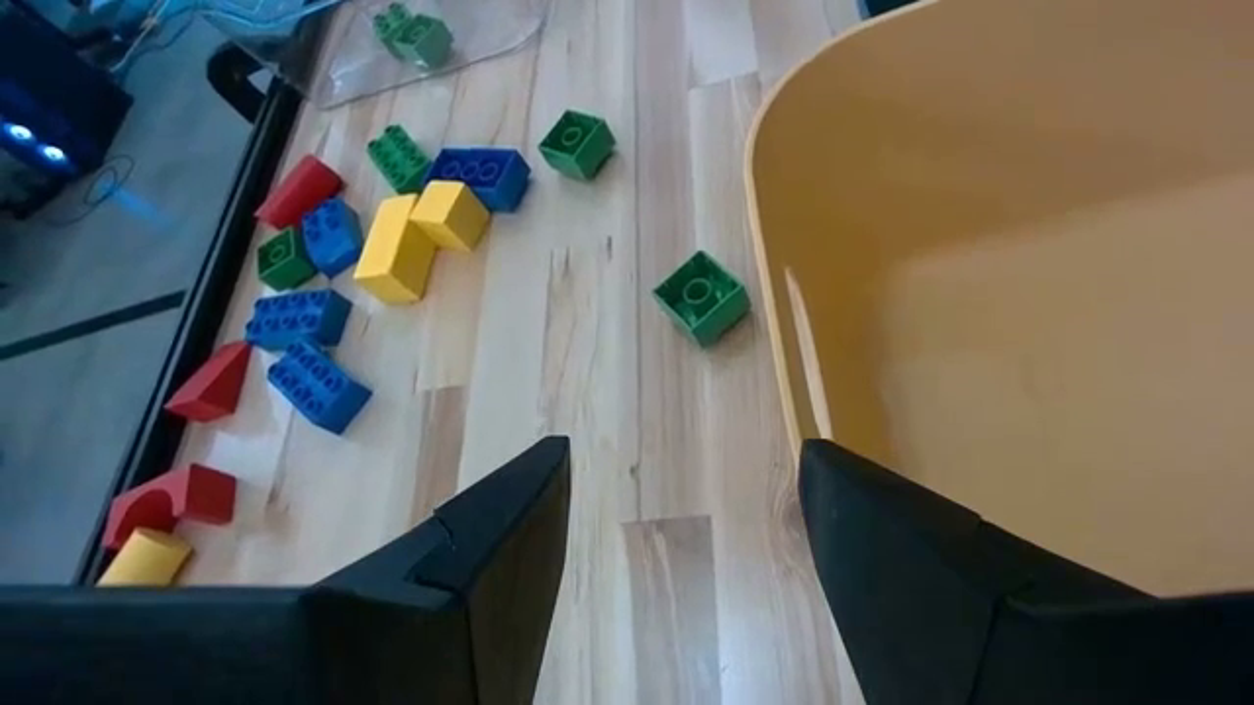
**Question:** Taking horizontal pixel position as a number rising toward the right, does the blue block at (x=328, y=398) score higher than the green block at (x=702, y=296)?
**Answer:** no

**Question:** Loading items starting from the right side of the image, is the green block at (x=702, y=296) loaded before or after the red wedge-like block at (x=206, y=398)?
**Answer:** before

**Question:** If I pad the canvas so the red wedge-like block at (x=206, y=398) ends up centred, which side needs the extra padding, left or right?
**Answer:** left

